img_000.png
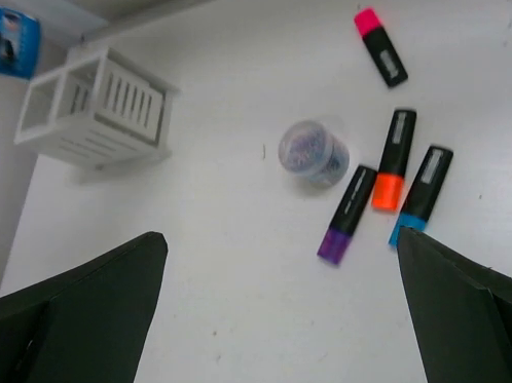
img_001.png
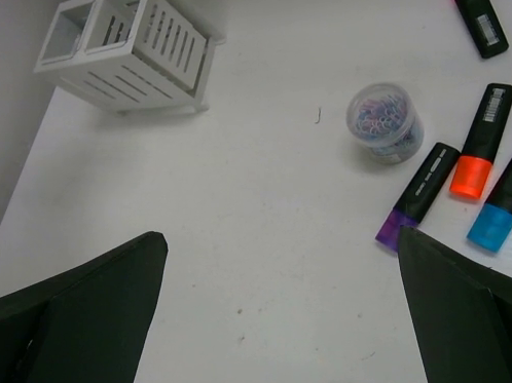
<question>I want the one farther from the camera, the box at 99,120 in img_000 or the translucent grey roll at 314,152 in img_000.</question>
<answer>The box.</answer>
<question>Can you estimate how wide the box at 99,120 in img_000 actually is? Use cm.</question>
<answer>21.7 cm.</answer>
